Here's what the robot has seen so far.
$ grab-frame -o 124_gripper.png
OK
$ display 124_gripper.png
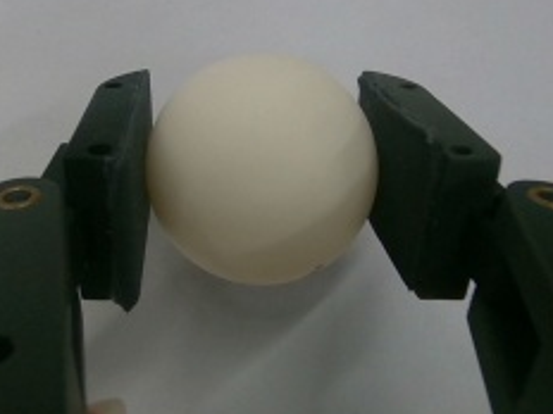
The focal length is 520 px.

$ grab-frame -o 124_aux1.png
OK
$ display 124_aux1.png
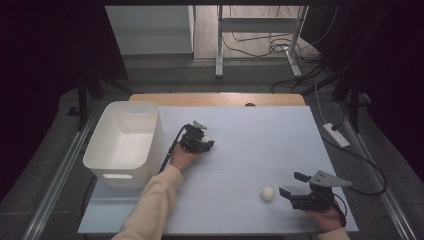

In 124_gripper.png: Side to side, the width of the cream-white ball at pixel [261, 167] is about 3.6 cm.
